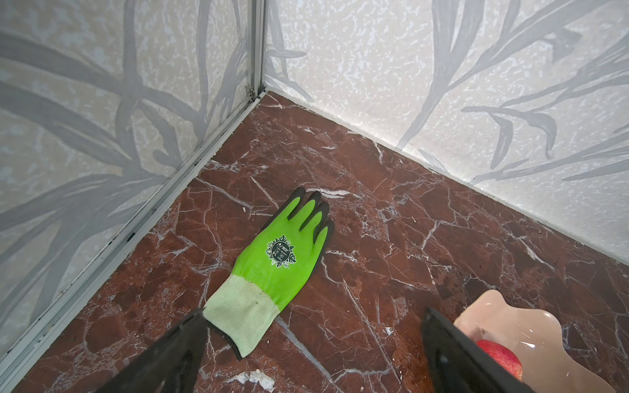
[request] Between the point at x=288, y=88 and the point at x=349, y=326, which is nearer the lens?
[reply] It looks like the point at x=349, y=326 is nearer.
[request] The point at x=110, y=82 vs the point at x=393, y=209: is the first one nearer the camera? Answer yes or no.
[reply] Yes
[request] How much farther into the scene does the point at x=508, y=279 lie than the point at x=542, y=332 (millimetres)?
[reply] Roughly 100 mm farther from the camera.
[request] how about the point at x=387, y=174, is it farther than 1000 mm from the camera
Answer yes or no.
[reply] No
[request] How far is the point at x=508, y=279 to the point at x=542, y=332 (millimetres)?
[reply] Roughly 114 mm in a straight line.
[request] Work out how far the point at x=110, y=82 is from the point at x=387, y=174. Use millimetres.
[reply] 464 mm or so.
